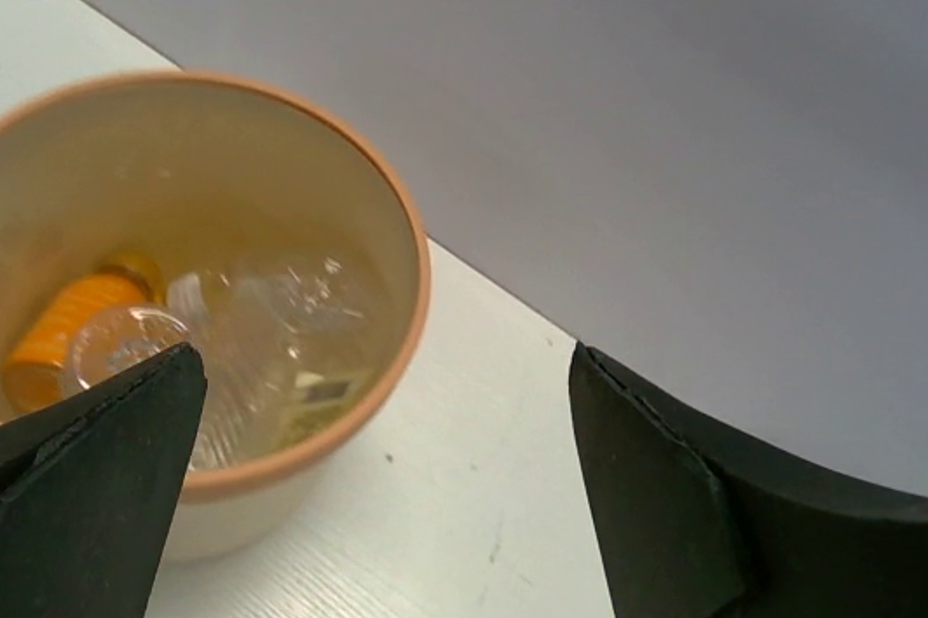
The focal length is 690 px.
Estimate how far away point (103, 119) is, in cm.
38.6
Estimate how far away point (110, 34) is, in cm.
73.4
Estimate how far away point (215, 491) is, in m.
0.28
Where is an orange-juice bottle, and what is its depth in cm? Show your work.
Pixel: (128, 278)
Edge pixels: (7, 396), (149, 256)
Size in pixels = sqrt((149 - 7)^2 + (396 - 256)^2) = 199 px
True size ≈ 12.7 cm
Distance = focal length * true size / size in pixels = 690 * 12.7 / 199 = 44.0 cm
